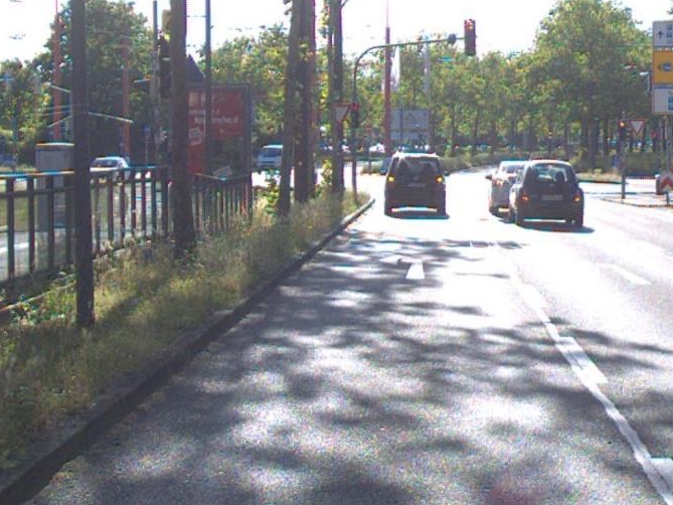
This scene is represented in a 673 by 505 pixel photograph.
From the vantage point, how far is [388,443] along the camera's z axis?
8.92m

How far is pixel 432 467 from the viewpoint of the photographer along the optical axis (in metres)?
8.25

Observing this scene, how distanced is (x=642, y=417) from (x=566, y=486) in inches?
91.2

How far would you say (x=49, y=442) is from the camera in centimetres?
808

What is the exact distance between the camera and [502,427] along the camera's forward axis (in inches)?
378

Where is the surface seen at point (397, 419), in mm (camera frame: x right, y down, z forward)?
(374, 962, 9874)

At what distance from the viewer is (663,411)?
33.5 feet

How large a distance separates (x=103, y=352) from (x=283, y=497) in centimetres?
348

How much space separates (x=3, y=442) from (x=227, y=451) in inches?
59.3

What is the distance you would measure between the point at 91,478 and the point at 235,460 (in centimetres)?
89

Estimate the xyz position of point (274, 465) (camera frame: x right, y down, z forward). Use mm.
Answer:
(-307, 1016, 8268)

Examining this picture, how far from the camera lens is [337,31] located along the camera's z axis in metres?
51.2

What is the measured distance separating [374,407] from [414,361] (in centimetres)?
232

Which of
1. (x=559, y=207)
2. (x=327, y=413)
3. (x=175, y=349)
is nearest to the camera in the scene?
(x=327, y=413)

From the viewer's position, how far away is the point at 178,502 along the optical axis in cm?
741

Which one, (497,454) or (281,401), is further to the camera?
(281,401)

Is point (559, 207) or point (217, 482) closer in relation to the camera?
point (217, 482)

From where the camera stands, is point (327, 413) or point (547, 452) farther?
point (327, 413)

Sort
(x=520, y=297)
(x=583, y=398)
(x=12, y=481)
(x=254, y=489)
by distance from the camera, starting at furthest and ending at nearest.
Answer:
(x=520, y=297)
(x=583, y=398)
(x=254, y=489)
(x=12, y=481)

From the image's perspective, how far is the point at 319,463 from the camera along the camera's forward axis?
8.37m

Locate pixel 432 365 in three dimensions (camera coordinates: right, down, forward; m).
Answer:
(0.73, 0.82, 12.35)

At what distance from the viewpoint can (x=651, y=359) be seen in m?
12.8

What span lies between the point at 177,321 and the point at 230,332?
0.91m
